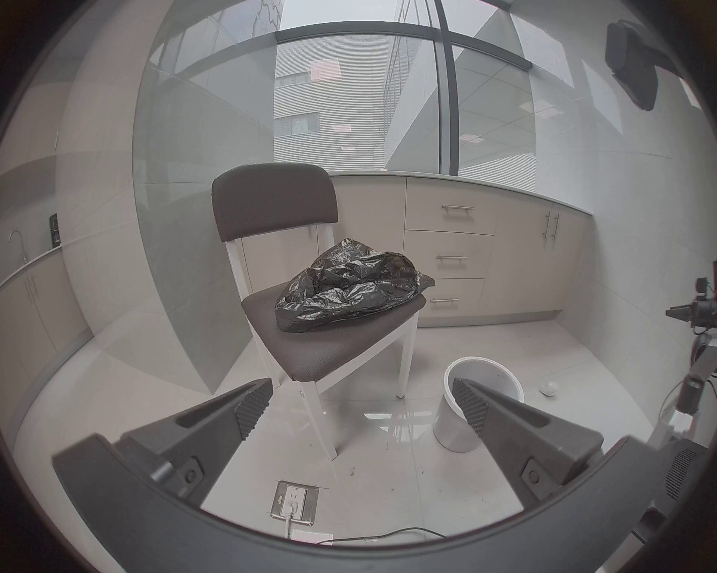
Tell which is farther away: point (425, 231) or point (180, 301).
point (425, 231)
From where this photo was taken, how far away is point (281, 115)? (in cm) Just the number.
103.3
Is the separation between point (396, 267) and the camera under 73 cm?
yes
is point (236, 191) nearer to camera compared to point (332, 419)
yes
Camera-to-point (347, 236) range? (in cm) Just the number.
81.9
